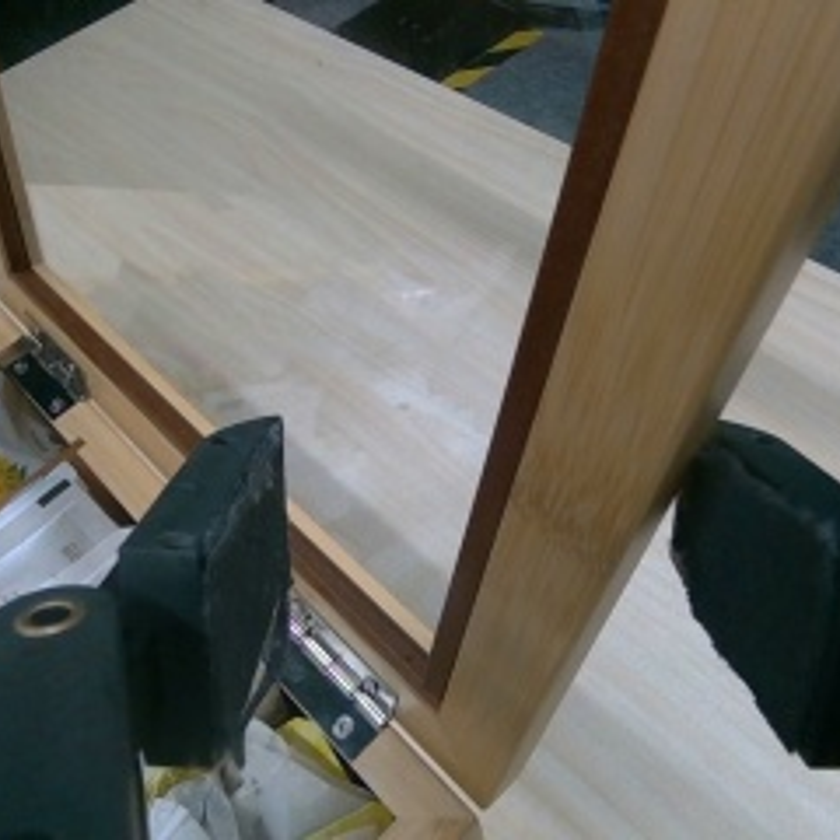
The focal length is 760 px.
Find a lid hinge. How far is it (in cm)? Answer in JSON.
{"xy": [330, 684], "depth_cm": 17.9}
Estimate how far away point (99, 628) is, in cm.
6.4
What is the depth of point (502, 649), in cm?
12.8
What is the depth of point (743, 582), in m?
0.082
